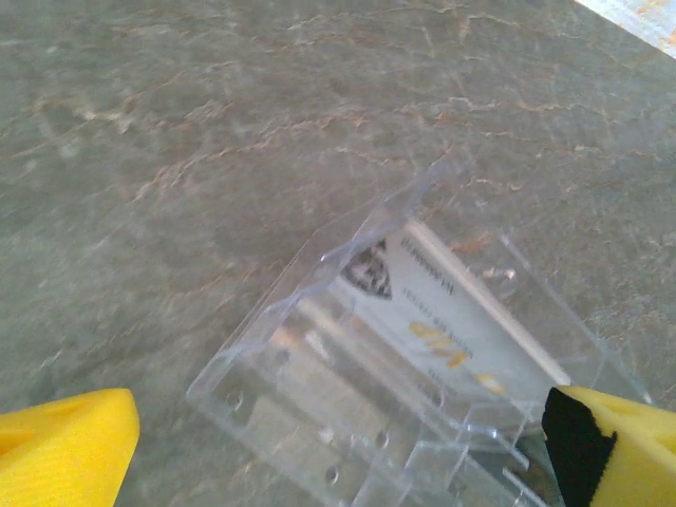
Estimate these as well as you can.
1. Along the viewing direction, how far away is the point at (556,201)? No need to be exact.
~32 cm.
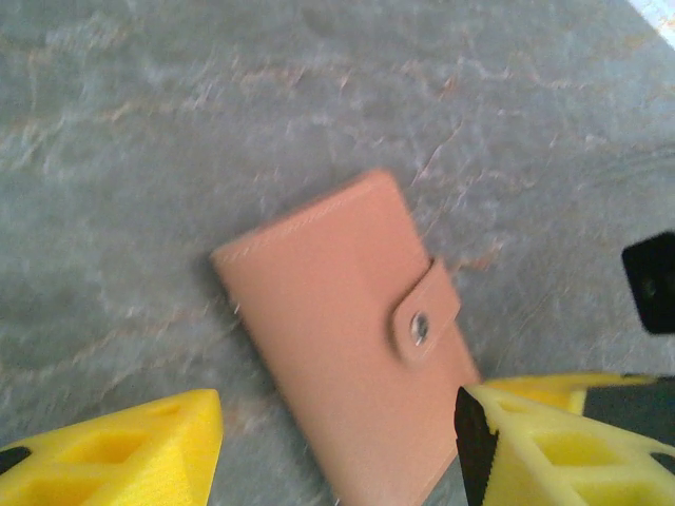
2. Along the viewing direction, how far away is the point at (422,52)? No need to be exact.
~19 cm.
